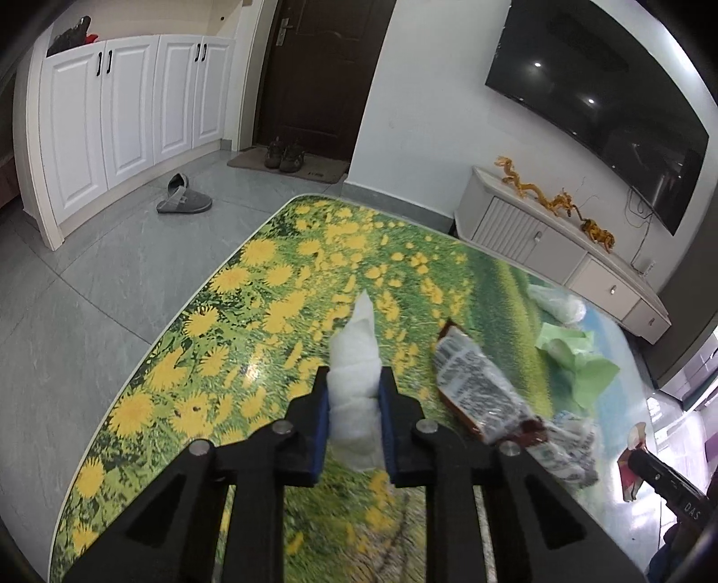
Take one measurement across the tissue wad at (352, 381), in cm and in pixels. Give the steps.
True size: about 2.2 cm
Edges: (327, 382), (379, 381)
Size in pixels = sqrt((379 - 327)^2 + (382 - 381)^2) = 52 px
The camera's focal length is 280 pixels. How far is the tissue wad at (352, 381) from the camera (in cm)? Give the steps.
Depth = focal length * true size / size in pixels = 280 * 2.2 / 52 = 11.8 cm
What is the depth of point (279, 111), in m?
1.684
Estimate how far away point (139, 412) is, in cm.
11.6
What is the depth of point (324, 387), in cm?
10.3
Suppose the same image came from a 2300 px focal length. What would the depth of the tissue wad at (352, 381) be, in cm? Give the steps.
Depth = focal length * true size / size in pixels = 2300 * 2.2 / 52 = 97.3 cm
